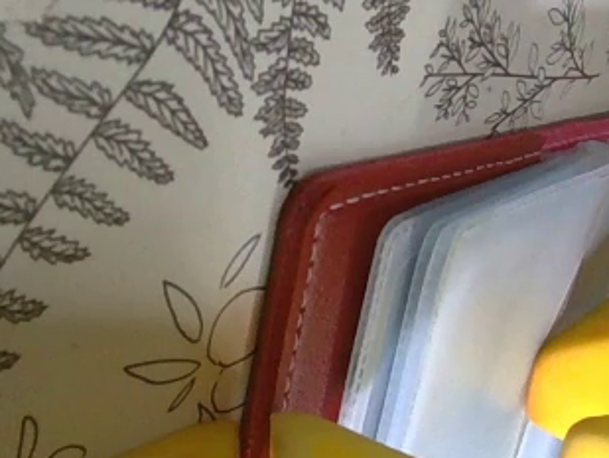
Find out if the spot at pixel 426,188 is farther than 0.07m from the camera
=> yes
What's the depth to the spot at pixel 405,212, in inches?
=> 4.0
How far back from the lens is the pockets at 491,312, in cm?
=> 12.2
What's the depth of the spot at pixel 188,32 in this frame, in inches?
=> 2.5
